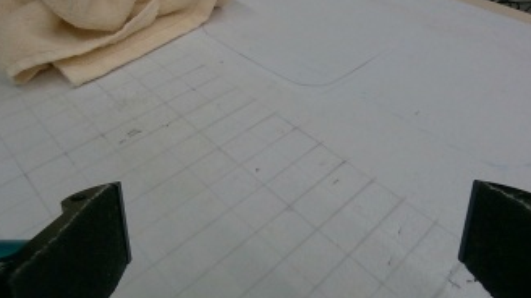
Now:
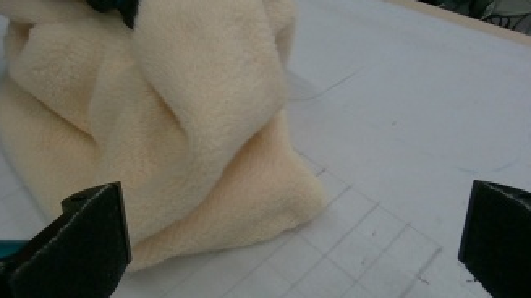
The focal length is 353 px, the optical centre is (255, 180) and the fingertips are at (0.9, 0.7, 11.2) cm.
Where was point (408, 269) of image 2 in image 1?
[438, 271]
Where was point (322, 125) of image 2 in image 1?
[341, 113]
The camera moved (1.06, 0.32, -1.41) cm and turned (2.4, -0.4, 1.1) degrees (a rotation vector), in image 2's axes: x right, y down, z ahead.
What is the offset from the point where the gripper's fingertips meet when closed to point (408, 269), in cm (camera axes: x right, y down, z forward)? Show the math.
In image 1: (438, 271)
Lens distortion: small
Without the rotation = (438, 271) rotated by (-2.4, 0.4, -1.1) degrees = (445, 284)
Disparity in x = 445 - 408 = 37 px
Pixels from centre = 445 - 255 = 190 px
Depth = (focal length * move right - pixels from centre * move ahead) / disparity = (353 * 1.06 - 190 * (-1.41)) / 37 = (374.18 - (-267.9)) / 37 = 642.08 / 37 = 17.4 cm
Right of the camera = (x - centre x) * depth / focal length = (408 - 255) * 17.4 / 353 = 7.5 cm
Down from the camera = (y - centre y) * depth / focal length = (269 - 180) * 17.4 / 353 = 4.4 cm
Offset = (right, down, depth) - fingertips = (7.5, 4.4, 17.4) - (0.9, 0.7, 11.2) = (6.6, 3.7, 6.2) cm
If I closed now, would that point be between the fingertips? no
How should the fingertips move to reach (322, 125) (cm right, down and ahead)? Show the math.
In image 1: (341, 113)
Lens distortion: small
Without the rotation = (341, 113) rotated by (-2.4, 0.4, -1.1) degrees = (342, 126)
Disparity in x = 342 - 322 = 20 px
Pixels from centre = 342 - 255 = 87 px
Depth = (focal length * move right - pixels from centre * move ahead) / disparity = (353 * 1.06 - 87 * (-1.41)) / 20 = (374.18 - (-122.67)) / 20 = 496.85 / 20 = 24.8 cm
Right of the camera = (x - centre x) * depth / focal length = (322 - 255) * 24.8 / 353 = 4.7 cm
Down from the camera = (y - centre y) * depth / focal length = (125 - 180) * 24.8 / 353 = -3.9 cm
Offset = (right, down, depth) - fingertips = (4.7, -3.9, 24.8) - (0.9, 0.7, 11.2) = (3.8, -4.6, 13.6) cm
If I closed now, would that point be between the fingertips? no
